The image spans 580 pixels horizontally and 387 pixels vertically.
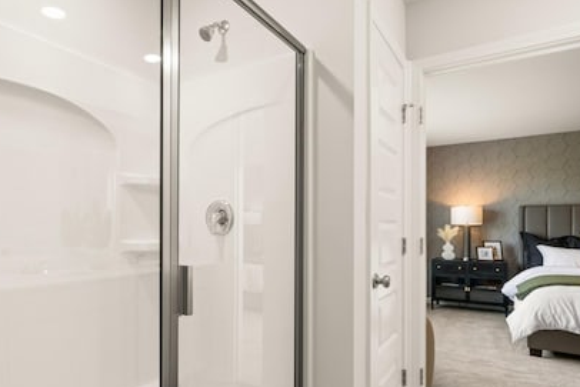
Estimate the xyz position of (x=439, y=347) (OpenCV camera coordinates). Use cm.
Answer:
(144, 153, 421)

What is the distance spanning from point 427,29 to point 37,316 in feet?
8.05

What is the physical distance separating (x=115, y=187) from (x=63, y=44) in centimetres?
42

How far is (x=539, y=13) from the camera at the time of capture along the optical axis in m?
2.34

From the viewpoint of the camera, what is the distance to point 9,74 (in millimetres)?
1016

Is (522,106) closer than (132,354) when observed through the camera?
No

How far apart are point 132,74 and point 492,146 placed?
6532mm

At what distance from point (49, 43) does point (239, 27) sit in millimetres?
609

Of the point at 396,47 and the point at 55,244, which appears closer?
the point at 55,244

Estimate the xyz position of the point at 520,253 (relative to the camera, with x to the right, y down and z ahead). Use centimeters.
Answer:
(320, 88, 637)

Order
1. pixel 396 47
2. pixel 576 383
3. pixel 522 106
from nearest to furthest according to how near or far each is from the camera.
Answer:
pixel 396 47 → pixel 576 383 → pixel 522 106

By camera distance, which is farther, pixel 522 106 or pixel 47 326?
pixel 522 106

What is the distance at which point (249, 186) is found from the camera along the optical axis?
4.93 ft

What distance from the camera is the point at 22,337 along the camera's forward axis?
998mm

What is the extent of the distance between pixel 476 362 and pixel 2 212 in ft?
12.9

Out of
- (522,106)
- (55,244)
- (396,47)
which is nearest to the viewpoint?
(55,244)

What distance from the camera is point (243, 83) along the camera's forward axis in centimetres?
147

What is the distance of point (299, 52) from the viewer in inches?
69.4

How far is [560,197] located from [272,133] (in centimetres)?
594

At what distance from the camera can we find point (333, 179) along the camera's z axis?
5.66ft

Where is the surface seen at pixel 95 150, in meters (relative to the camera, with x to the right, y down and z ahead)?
(-0.55, -0.12, 1.12)

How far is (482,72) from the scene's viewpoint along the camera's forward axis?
4.04 meters

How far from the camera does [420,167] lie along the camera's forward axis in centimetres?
253
